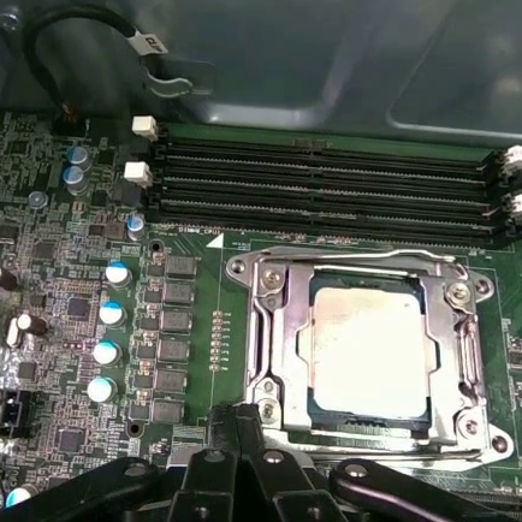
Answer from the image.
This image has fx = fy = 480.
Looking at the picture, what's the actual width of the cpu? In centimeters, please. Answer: 4.6
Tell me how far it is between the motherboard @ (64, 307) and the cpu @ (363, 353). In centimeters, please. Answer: 11.1
